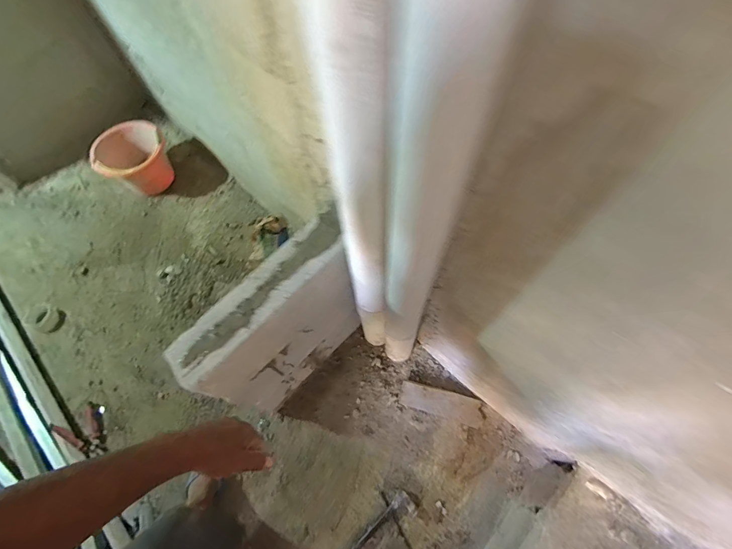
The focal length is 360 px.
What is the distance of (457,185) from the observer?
0.409 m

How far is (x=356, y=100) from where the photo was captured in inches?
13.92

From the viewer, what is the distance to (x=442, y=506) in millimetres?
1085

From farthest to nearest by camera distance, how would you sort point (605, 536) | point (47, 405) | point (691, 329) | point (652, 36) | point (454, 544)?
point (47, 405) → point (454, 544) → point (605, 536) → point (691, 329) → point (652, 36)

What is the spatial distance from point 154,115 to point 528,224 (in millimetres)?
2125

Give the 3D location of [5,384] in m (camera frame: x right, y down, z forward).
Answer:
(-1.254, 0.381, 1.259)

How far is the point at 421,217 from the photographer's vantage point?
1.487ft

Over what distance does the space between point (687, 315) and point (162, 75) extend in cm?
167.7

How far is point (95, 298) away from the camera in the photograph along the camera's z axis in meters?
1.414

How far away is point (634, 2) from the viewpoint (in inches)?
9.44

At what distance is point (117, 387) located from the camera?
1.273 meters

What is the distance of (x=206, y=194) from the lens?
157.9 cm

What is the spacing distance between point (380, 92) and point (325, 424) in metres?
1.100

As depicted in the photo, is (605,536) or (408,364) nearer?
(605,536)

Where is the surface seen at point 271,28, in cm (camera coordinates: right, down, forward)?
(-15.3, -39.9, 58.8)

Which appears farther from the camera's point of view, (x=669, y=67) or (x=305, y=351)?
(x=305, y=351)

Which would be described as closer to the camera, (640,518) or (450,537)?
(640,518)

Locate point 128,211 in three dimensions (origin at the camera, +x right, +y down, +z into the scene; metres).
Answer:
(-1.017, -0.269, 1.553)

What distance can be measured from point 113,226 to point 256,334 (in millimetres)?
1203

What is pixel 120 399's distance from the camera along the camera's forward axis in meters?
1.254

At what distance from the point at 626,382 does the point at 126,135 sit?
6.055 feet

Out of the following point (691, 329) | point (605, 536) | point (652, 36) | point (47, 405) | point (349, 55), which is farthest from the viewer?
point (47, 405)

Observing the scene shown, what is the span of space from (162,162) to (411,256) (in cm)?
133.7
